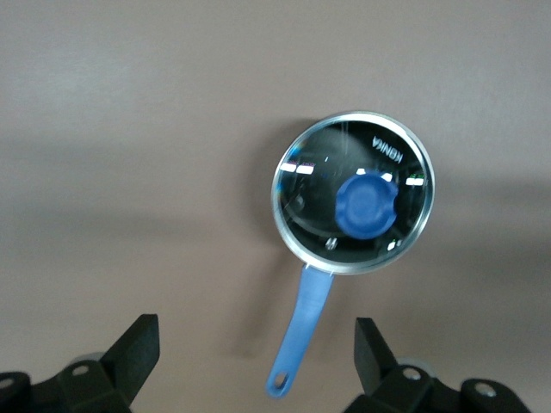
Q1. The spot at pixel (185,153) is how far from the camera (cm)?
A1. 41.8cm

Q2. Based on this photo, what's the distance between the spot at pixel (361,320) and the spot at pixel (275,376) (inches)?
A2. 11.3in

